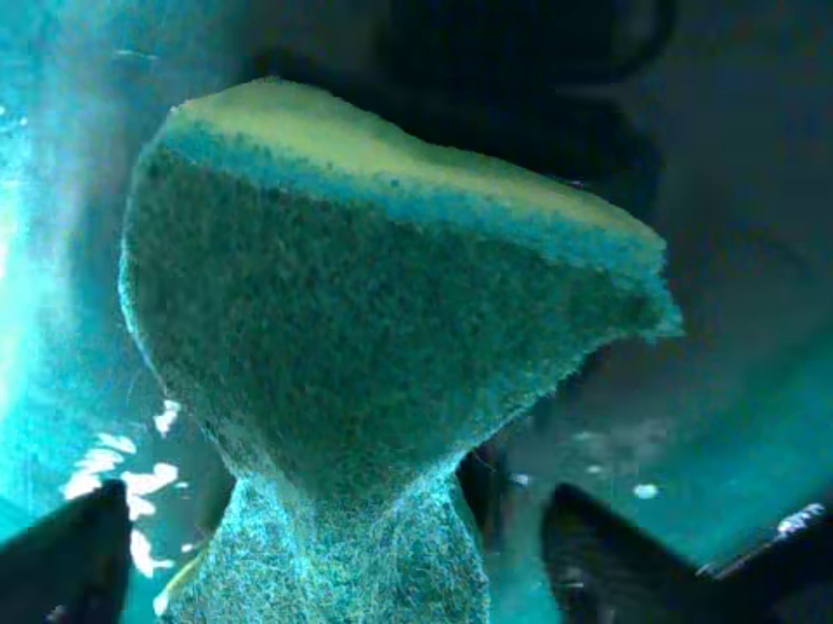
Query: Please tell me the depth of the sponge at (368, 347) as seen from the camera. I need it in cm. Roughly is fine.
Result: 6
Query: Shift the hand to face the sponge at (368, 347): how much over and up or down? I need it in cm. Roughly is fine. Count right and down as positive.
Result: [0, -4]
